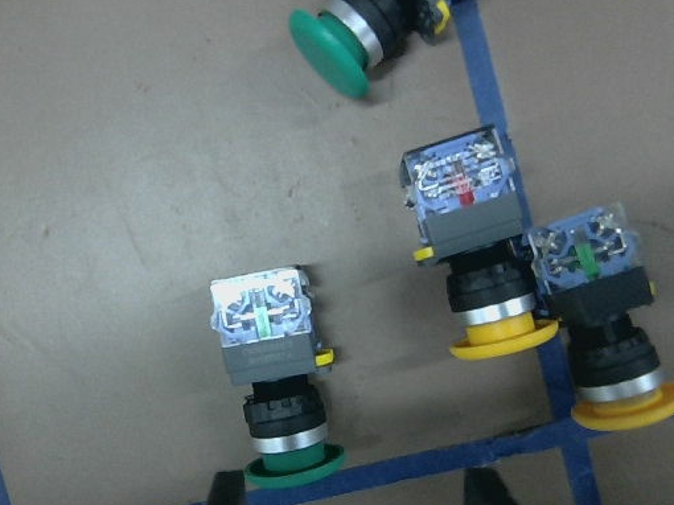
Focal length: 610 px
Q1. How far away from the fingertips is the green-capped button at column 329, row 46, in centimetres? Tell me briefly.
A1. Right now, the green-capped button at column 329, row 46 is 14.3 cm from the gripper tips.

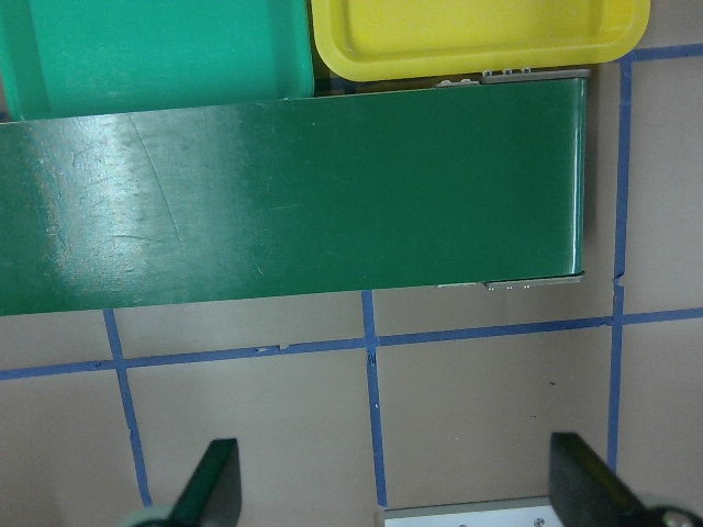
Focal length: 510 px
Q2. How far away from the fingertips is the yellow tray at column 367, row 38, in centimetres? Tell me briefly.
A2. Right now, the yellow tray at column 367, row 38 is 36.3 cm from the gripper tips.

